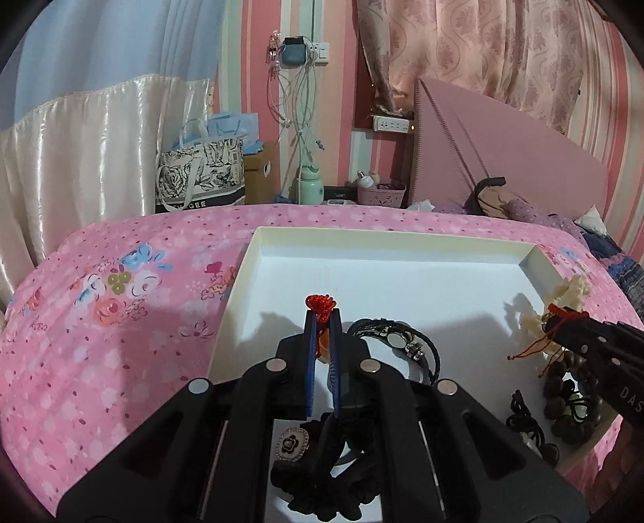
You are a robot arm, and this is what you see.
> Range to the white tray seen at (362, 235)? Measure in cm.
22.3
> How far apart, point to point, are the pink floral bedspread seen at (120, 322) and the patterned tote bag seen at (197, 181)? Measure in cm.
47.0
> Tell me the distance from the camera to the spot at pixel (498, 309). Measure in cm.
18.9
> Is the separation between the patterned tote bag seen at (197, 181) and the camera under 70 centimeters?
yes
